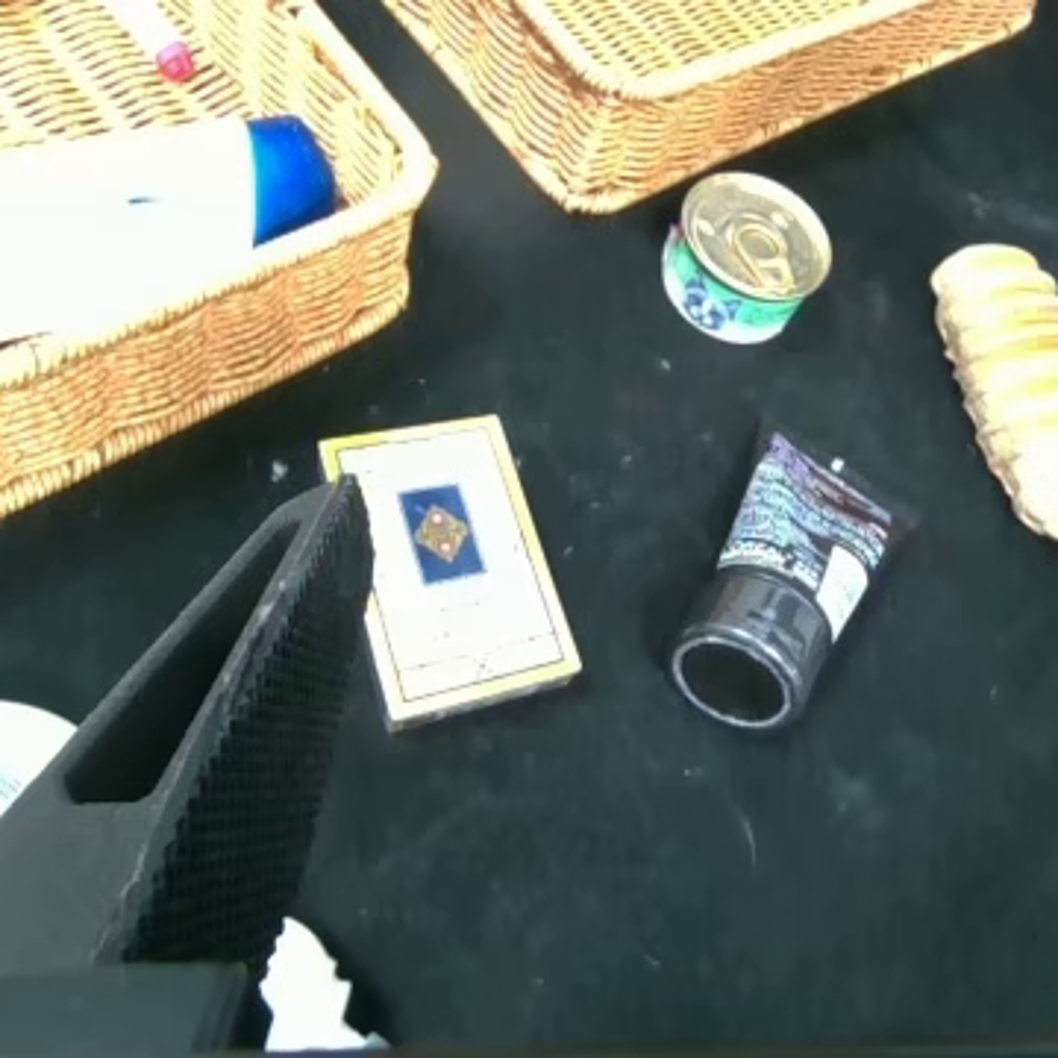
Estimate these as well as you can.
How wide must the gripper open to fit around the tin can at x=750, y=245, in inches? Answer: 2.3in.
